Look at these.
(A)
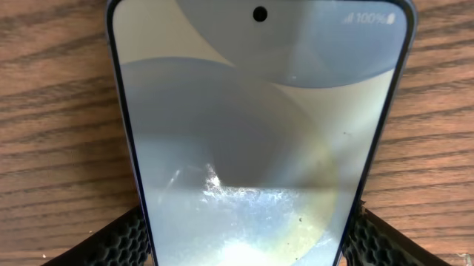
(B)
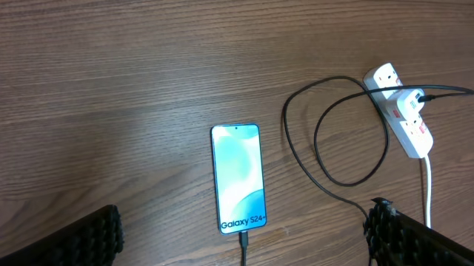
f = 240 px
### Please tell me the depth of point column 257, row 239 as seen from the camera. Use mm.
371

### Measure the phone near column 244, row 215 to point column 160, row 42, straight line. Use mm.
278

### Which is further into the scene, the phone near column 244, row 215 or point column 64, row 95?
phone near column 244, row 215

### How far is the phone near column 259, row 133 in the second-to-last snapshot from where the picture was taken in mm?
69

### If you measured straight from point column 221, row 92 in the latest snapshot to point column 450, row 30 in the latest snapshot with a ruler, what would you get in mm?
614

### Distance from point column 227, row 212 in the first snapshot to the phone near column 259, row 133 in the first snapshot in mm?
32

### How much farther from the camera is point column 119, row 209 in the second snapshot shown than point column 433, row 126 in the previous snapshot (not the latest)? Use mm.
228

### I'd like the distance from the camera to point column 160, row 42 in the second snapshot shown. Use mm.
337

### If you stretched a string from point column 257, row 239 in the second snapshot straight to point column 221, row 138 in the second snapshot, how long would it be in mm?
166

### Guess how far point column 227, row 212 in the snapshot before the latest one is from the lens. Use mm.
82

